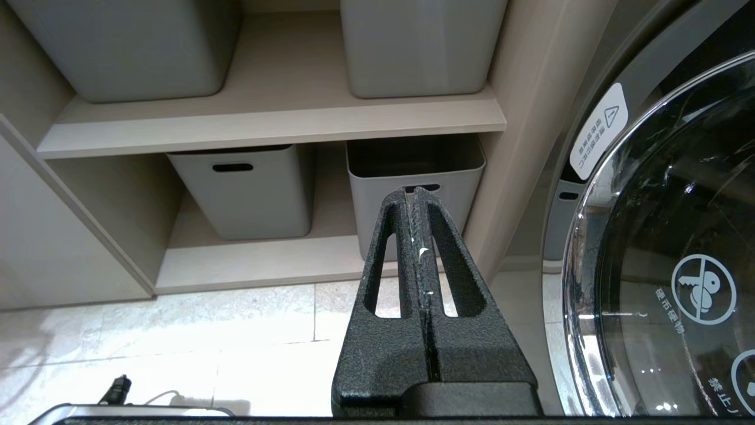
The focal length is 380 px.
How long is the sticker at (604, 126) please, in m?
about 0.081 metres
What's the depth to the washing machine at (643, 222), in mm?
about 366 millimetres
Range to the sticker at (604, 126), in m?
about 0.343 metres
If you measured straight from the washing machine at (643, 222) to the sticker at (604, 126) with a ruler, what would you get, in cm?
about 10.4 centimetres
